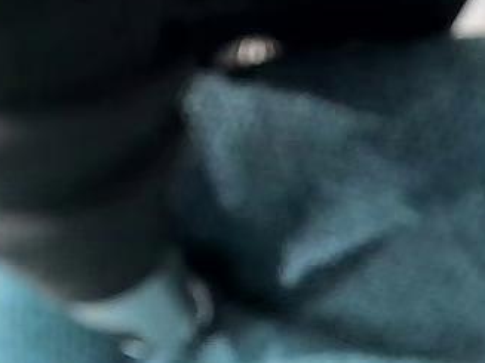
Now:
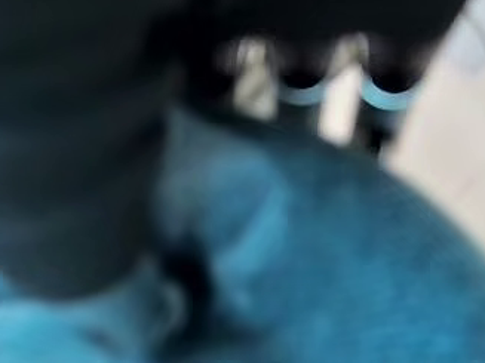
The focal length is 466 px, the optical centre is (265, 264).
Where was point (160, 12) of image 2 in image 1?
on the gripper
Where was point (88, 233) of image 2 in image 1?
on the gripper
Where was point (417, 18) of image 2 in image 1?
on the gripper
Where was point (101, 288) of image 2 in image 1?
on the gripper
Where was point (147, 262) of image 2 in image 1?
on the gripper
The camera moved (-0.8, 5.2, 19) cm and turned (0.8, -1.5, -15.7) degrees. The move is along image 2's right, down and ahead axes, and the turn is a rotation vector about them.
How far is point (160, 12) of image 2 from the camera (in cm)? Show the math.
Match in image 1: it moves with the camera, so can't triangulate
Depth ~ 5.6 cm
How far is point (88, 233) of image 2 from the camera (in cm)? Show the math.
Match in image 1: it moves with the camera, so can't triangulate
Depth ~ 6.8 cm
